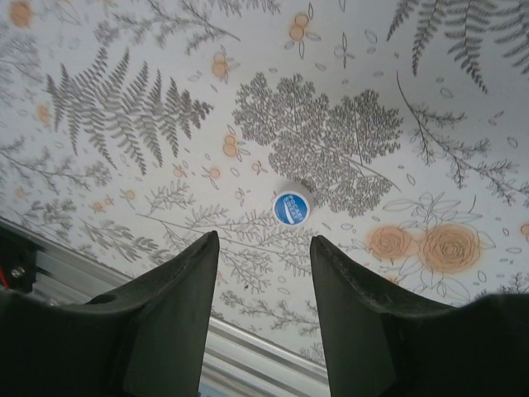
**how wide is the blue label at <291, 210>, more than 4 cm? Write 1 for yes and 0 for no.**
0

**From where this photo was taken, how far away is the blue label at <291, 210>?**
It's 24.1 cm away.

